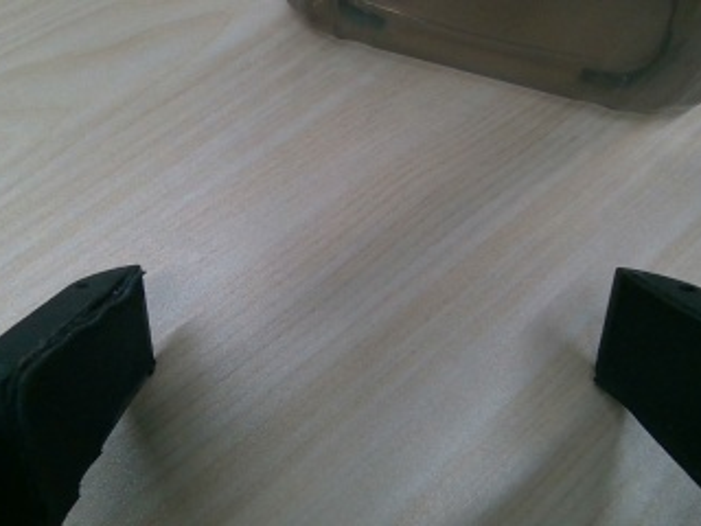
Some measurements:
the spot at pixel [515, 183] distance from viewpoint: 12 cm
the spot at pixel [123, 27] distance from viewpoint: 14 cm
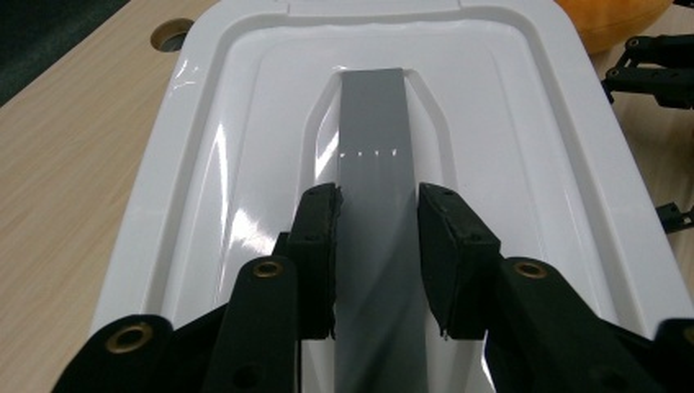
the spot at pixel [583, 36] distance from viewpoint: 26 cm
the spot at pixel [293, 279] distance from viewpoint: 7 cm
